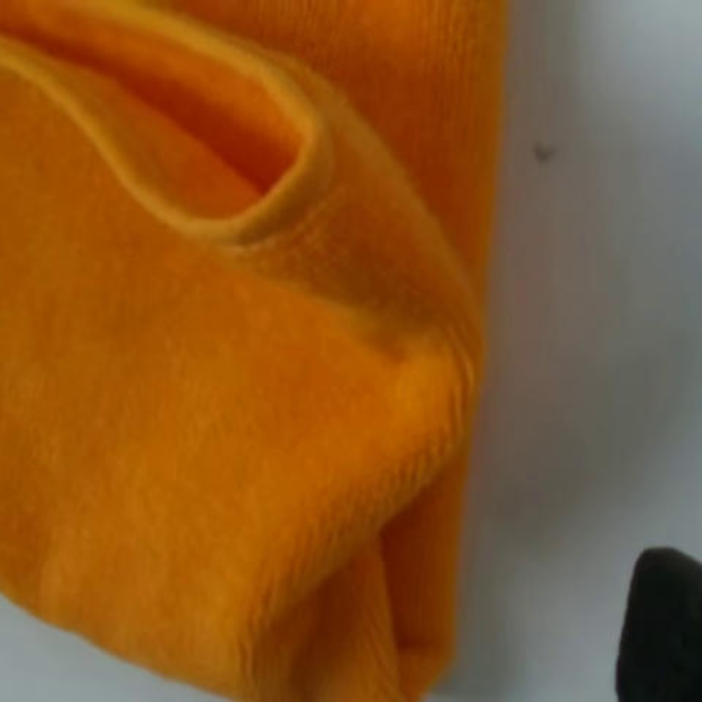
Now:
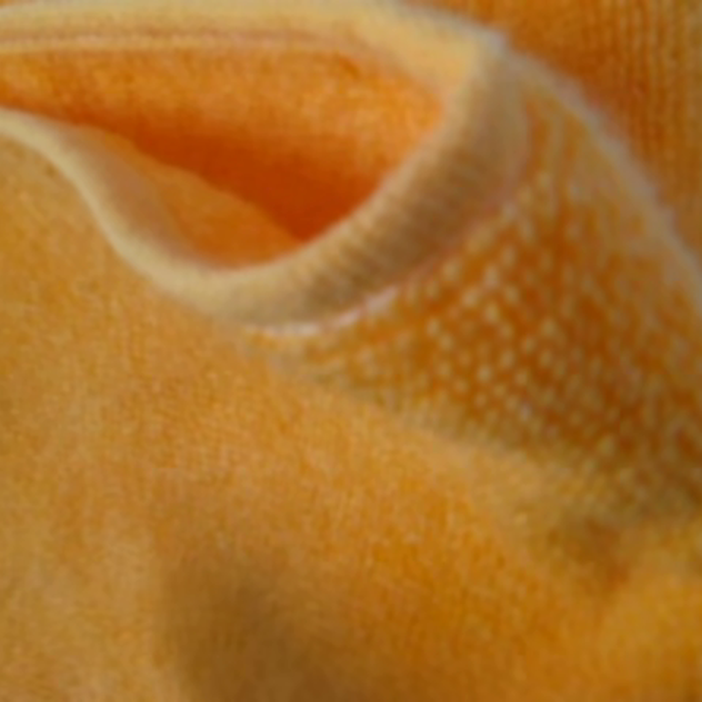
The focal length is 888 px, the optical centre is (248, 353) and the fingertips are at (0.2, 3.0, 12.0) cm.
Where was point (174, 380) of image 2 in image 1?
[137, 235]
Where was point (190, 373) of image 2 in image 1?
[150, 231]
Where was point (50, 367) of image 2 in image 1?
[37, 218]
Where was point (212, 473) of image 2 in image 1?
[163, 298]
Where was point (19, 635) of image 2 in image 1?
out of view
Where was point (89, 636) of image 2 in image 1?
[53, 408]
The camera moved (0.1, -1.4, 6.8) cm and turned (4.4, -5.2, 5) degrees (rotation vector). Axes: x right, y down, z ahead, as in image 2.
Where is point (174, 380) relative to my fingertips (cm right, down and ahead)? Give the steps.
In image 1: (137, 235)
Lens distortion: small
With the camera's turn undone = (137, 235) rotated by (-4.4, 5.2, -5) degrees = (212, 311)
Disparity in y = 311 - 380 = -69 px
Pixels from centre = 311 - 353 = -42 px
Depth = (focal length × move down - pixels from centre × move ahead) / disparity = (888 × (-1.4) - (-42) × 6.8) / (-69) = (-1243.2 - (-285.6)) / (-69) = -957.6 / (-69) = 13.9 cm
Right of the camera = (x - centre x) × depth / focal length = (174 - 248) × 13.9 / 888 = -1.2 cm
Down from the camera = (y - centre y) × depth / focal length = (380 - 353) × 13.9 / 888 = 0.4 cm
From the fingertips = (right, down, depth) - fingertips = (-1.2, 0.4, 13.9) - (0.2, 3.0, 12.0) = (-1.4, -2.6, 1.9) cm
Would the fingertips close on that exact spot? no
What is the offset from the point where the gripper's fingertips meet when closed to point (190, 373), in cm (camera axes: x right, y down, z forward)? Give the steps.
In image 1: (150, 231)
Lens distortion: small
With the camera's turn undone = (150, 231) rotated by (-4.4, 5.2, -5) degrees = (224, 306)
Disparity in y = 306 - 373 = -67 px
Pixels from centre = 306 - 353 = -47 px
Depth = (focal length × move down - pixels from centre × move ahead) / disparity = (888 × (-1.4) - (-47) × 6.8) / (-67) = (-1243.2 - (-319.6)) / (-67) = -923.6 / (-67) = 13.8 cm
Right of the camera = (x - centre x) × depth / focal length = (190 - 248) × 13.8 / 888 = -0.9 cm
Down from the camera = (y - centre y) × depth / focal length = (373 - 353) × 13.8 / 888 = 0.3 cm
From the fingertips = (right, down, depth) - fingertips = (-0.9, 0.3, 13.8) - (0.2, 3.0, 12.0) = (-1.1, -2.7, 1.8) cm
Would the fingertips close on that exact spot? no
